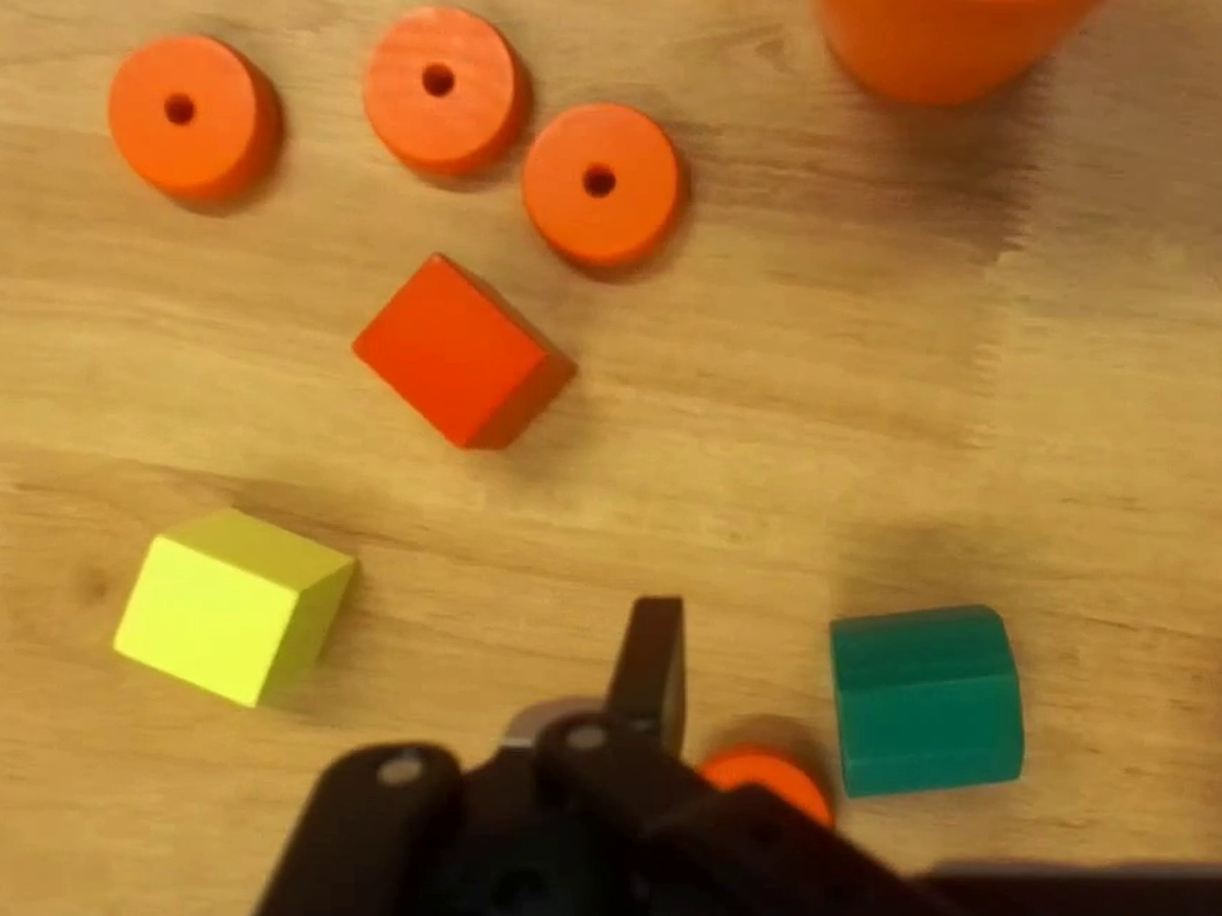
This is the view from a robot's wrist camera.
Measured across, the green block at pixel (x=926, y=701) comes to 0.038 meters.
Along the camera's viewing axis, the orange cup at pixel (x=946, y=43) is 0.190 meters out.
